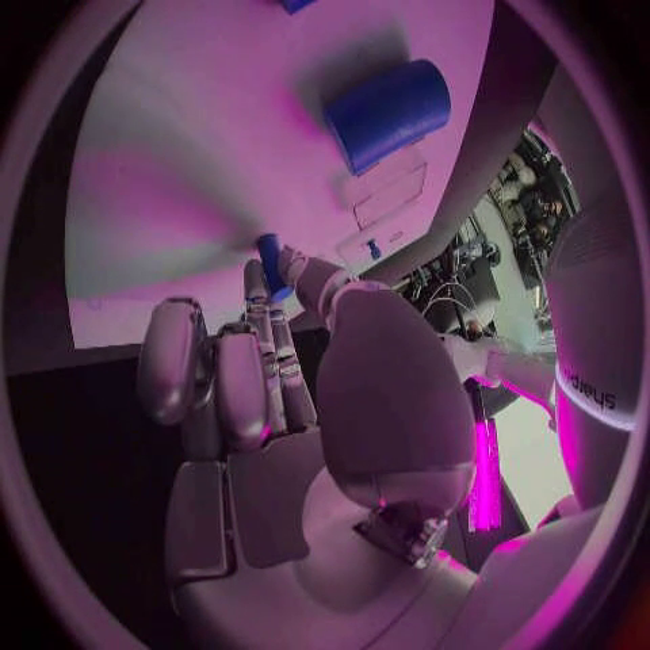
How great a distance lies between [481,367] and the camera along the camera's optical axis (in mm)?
395

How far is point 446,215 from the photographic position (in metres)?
0.268

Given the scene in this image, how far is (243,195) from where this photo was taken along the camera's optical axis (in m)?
0.091

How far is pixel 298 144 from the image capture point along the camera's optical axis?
0.080 m

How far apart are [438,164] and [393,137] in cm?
12.9

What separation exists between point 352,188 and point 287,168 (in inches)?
2.37

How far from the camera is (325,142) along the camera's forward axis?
0.086 metres

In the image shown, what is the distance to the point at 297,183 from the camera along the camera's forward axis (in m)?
0.104

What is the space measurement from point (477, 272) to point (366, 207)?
5.524ft

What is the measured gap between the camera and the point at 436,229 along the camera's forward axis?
1.026ft

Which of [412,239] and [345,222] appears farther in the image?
[412,239]

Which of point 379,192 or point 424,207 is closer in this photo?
point 379,192

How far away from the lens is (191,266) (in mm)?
112

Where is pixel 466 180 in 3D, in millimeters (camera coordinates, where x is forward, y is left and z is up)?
(179, -208, 164)

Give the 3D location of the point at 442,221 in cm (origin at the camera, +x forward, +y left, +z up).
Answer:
(28.6, -23.6, 16.0)

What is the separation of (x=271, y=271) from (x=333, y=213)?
0.239ft

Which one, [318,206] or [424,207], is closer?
[318,206]
